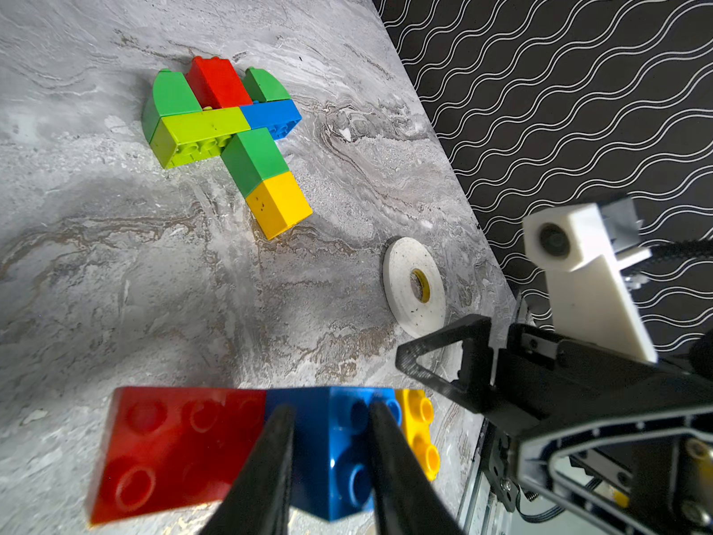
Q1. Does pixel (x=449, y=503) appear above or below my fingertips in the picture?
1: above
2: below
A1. 2

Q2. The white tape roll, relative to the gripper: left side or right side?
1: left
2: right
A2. 2

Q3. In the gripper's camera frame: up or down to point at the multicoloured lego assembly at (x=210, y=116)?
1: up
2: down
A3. 1

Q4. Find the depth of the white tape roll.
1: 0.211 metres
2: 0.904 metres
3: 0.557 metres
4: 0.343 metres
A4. 4

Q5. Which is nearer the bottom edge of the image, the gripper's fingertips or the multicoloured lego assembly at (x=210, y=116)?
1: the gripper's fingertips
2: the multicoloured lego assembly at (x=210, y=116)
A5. 1

